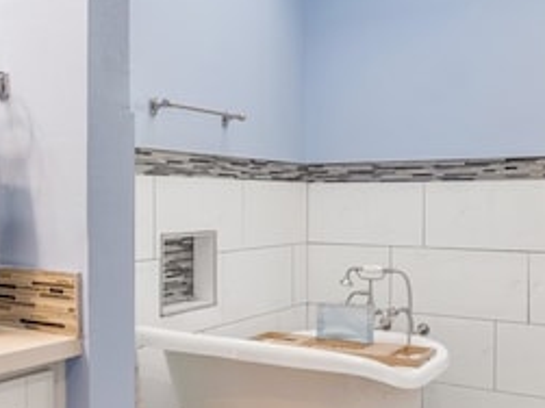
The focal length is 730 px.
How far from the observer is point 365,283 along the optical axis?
358 cm

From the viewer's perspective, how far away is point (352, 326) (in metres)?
2.93

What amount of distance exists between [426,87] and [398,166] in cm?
38

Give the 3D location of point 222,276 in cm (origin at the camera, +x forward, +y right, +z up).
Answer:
(304, -21, -31)

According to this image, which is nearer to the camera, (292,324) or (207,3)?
(207,3)

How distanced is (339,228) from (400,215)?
32 centimetres

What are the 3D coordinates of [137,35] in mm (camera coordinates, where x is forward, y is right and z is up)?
(2631, -490, 604)

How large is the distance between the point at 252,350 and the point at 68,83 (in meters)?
0.97

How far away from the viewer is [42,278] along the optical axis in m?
1.59

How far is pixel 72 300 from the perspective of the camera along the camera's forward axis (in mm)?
1540

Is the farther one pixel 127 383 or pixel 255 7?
pixel 255 7

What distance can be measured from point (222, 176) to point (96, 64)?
153 cm

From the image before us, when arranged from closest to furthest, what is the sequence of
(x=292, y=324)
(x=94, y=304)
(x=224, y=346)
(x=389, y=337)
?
(x=94, y=304) → (x=224, y=346) → (x=389, y=337) → (x=292, y=324)

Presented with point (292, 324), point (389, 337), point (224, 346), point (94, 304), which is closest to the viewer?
point (94, 304)

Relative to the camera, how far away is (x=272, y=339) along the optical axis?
9.81ft

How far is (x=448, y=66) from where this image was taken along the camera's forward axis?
3.38 m

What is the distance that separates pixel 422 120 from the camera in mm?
3438

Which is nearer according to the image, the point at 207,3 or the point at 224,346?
the point at 224,346

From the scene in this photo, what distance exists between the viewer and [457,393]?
10.9 ft

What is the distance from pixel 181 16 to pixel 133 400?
168 centimetres

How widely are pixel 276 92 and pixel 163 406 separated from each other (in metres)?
1.58

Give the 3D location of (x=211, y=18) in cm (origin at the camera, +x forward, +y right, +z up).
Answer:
(302, -26, 76)

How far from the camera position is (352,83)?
142 inches
